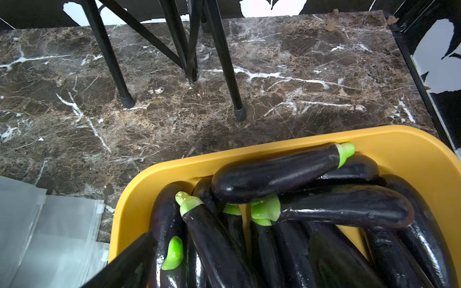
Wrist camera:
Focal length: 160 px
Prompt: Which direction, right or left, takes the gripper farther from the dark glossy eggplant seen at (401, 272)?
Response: left

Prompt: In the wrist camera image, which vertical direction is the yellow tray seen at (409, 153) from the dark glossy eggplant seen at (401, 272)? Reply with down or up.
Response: up

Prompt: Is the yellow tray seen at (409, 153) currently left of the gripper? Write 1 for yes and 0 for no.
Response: 0

